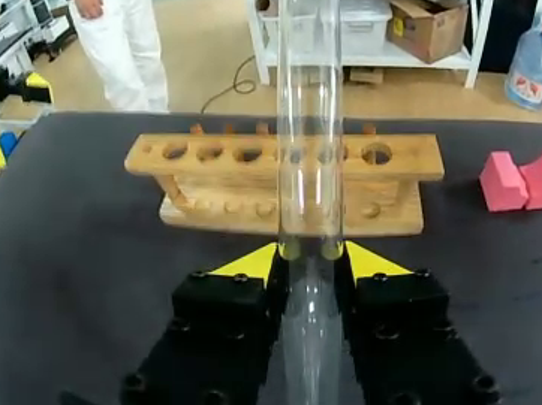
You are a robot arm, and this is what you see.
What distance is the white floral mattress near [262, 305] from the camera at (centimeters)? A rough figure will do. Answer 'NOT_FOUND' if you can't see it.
NOT_FOUND
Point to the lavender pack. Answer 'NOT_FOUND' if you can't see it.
NOT_FOUND
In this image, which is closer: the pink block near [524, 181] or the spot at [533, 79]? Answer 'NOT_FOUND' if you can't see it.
The pink block near [524, 181].
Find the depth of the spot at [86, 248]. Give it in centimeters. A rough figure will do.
30 cm.
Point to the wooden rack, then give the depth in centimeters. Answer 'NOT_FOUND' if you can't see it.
[214, 171], 22 cm
